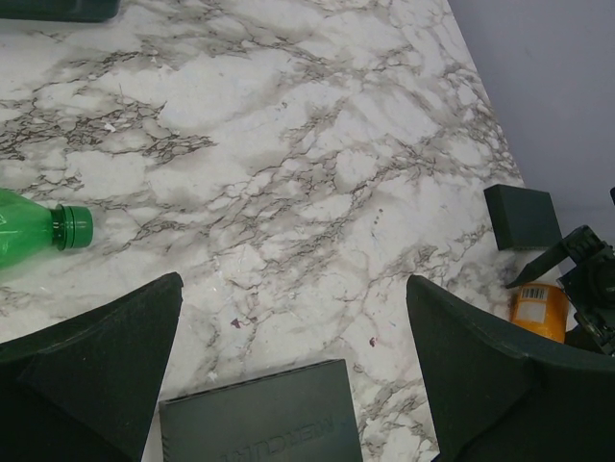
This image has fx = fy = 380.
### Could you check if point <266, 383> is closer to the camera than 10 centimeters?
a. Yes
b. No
b

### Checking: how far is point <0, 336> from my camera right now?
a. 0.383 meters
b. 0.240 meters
b

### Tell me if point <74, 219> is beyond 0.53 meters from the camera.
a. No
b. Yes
a

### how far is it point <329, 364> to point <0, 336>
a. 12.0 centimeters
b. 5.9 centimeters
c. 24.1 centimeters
c

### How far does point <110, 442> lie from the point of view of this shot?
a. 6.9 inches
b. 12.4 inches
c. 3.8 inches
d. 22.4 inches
c

